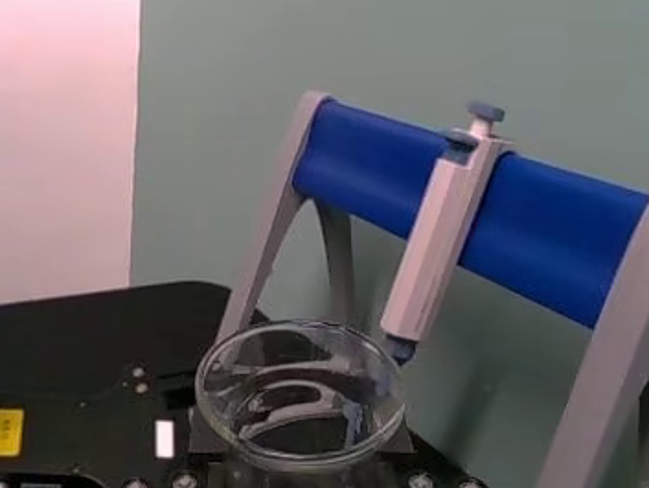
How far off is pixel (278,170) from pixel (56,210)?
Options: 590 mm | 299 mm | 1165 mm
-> 590 mm
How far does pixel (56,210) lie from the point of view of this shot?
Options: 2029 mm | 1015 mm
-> 1015 mm
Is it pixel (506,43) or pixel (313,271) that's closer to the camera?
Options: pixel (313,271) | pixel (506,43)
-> pixel (506,43)
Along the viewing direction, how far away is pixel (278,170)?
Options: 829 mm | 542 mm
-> 542 mm
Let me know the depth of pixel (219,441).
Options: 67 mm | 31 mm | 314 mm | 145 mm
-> 145 mm
